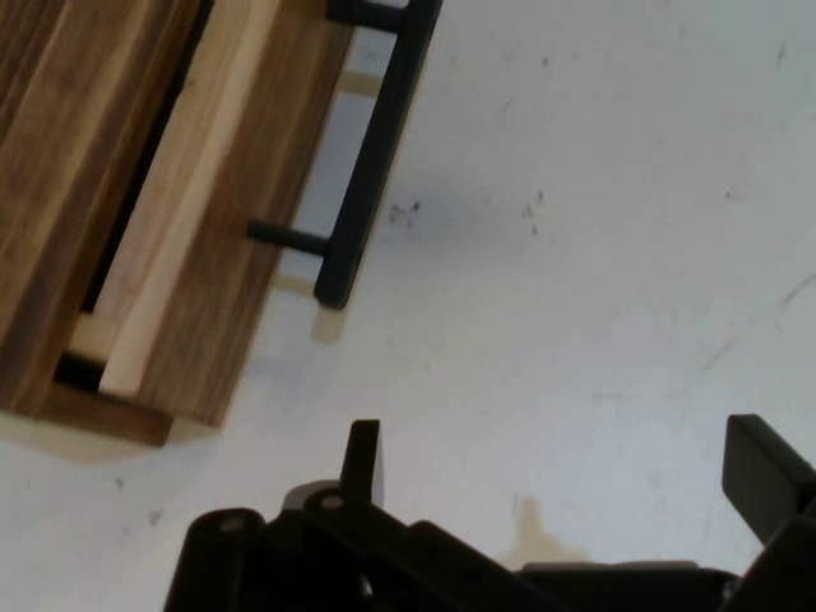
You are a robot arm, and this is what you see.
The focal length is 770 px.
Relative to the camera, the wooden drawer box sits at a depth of 333 mm.
